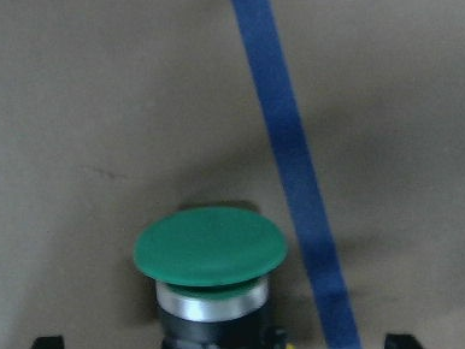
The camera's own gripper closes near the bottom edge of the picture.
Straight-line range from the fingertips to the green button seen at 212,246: 4.0 centimetres.
